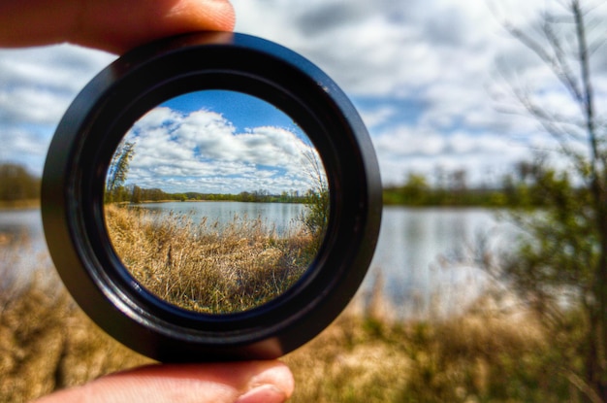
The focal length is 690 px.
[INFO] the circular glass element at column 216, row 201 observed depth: 0.116 m
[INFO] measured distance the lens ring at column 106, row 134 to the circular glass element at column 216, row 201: 0.022 m
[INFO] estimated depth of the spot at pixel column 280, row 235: 0.118 m
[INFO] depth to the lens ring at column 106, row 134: 0.118 m
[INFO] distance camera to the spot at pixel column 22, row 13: 0.143 m
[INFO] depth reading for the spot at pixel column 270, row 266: 0.118 m
